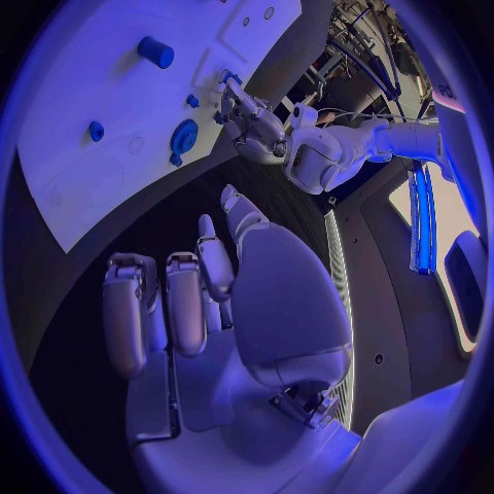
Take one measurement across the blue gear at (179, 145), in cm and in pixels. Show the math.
True span ~ 7.6 cm
Opposite edges: (172, 162), (192, 120)
Span in the image = sqrt((192 - 172)**2 + (162 - 120)**2) = 47 px
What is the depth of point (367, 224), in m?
1.659
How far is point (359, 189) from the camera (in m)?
2.229
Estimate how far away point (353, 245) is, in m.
1.727
